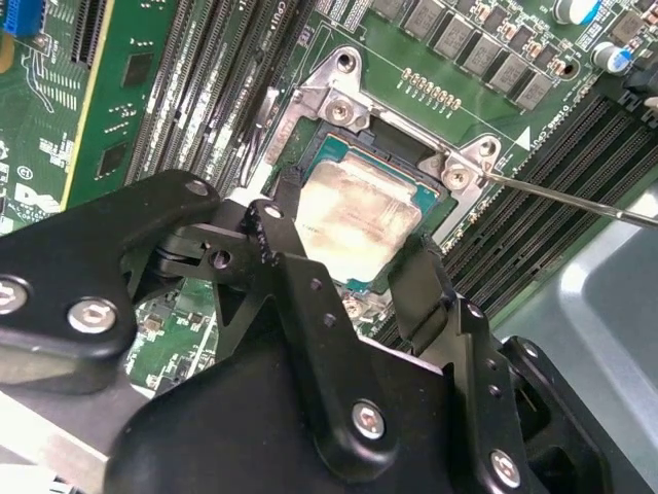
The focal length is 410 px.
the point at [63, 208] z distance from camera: 4.5 inches
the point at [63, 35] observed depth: 4.7 inches
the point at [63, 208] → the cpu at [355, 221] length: 3.6 inches
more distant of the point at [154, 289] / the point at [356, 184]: The point at [356, 184]
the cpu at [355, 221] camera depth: 5.8 inches
